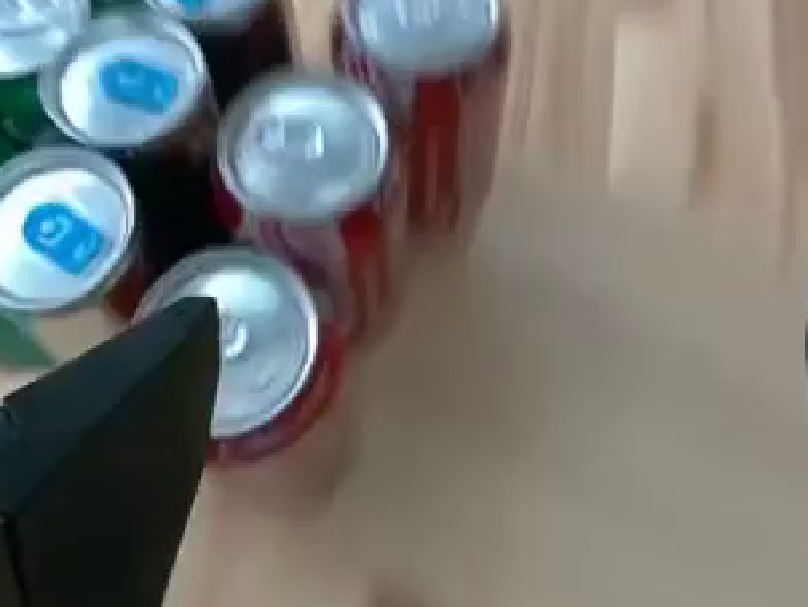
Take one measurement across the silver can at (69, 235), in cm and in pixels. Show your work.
True size ≈ 4.9 cm
Endpoints: (0, 305), (125, 180)
Size in the image = √((125 − 0)² + (305 − 180)²) = 177 px
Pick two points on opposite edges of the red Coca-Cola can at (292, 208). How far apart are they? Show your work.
True size ≈ 5.8 cm
Endpoints: (220, 208), (402, 208)
Size in the image = 402 − 220 = 182 px
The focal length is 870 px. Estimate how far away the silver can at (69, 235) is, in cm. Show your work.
Distance = focal length × true size ÷ size in the image = 870 × 4.9 ÷ 177 = 24.1 cm
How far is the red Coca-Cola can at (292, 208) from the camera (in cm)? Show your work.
Distance = focal length × true size ÷ size in the image = 870 × 5.8 ÷ 182 = 27.7 cm
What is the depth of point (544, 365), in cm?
36.5
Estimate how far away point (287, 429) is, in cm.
24.3
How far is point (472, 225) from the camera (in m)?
0.396
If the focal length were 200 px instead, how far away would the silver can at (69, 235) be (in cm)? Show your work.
Distance = focal length × true size ÷ size in the image = 200 × 4.9 ÷ 177 = 5.5 cm
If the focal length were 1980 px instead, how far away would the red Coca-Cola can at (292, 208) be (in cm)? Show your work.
Distance = focal length × true size ÷ size in the image = 1980 × 5.8 ÷ 182 = 63.1 cm
